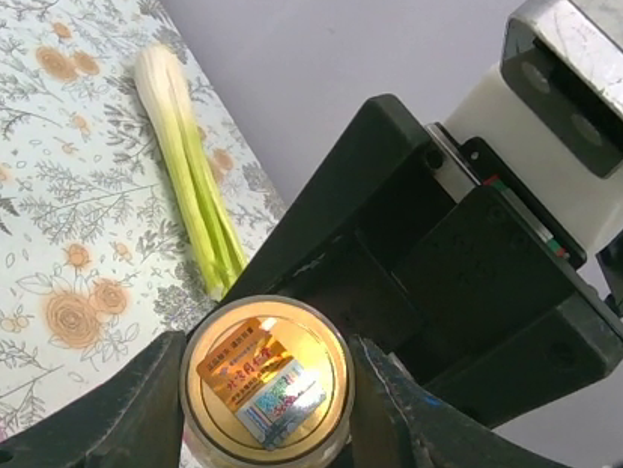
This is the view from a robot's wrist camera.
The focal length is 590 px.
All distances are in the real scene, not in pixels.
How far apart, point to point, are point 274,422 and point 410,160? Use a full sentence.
From point 274,422 to point 410,160 it is 8.8 centimetres.
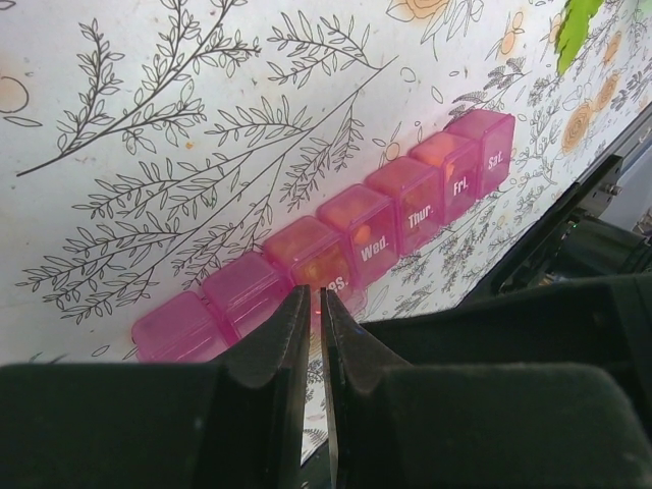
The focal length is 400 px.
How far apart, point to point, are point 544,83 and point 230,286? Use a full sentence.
From point 544,83 to point 230,286 it is 22.9 centimetres.
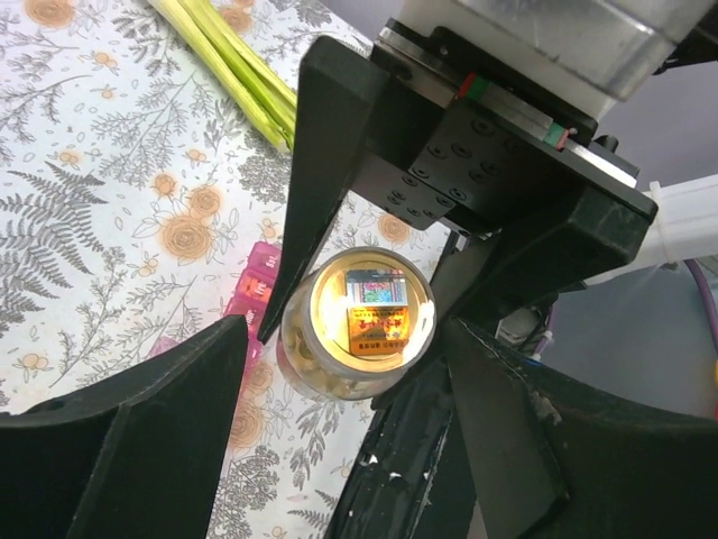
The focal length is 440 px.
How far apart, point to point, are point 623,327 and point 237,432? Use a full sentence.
From point 623,327 to point 237,432 it is 51.5 centimetres.
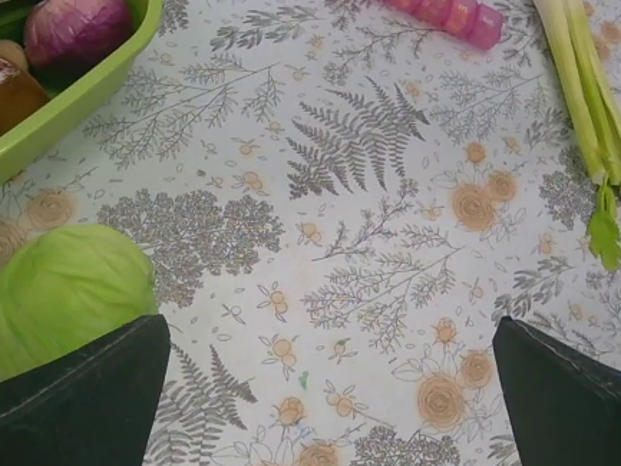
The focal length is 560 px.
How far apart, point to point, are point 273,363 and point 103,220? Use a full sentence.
From point 273,363 to point 103,220 it is 15.3 centimetres.
